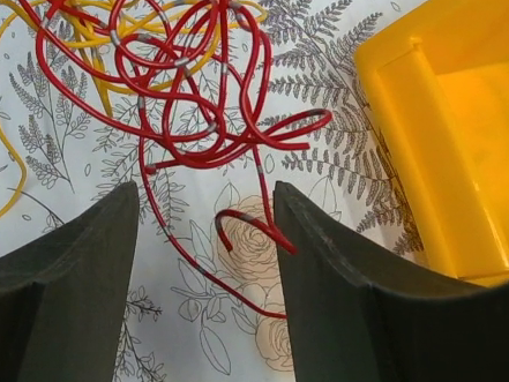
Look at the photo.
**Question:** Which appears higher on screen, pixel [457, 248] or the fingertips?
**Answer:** the fingertips

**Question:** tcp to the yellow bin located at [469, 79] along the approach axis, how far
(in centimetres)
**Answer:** 8.9

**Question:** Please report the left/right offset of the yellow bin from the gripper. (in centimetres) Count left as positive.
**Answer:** -13.3

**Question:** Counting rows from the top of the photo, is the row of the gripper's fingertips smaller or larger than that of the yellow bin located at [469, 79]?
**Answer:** larger

